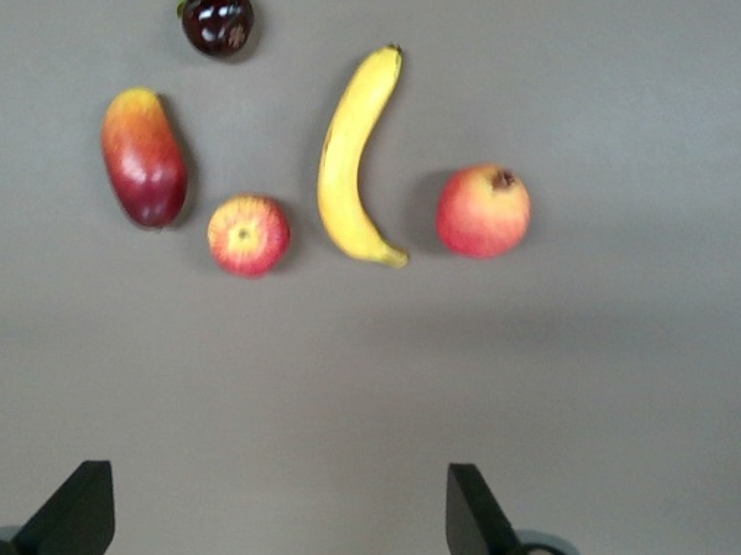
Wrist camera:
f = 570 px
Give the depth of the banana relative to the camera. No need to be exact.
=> 491mm
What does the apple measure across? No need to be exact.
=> 69mm
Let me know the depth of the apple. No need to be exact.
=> 478mm
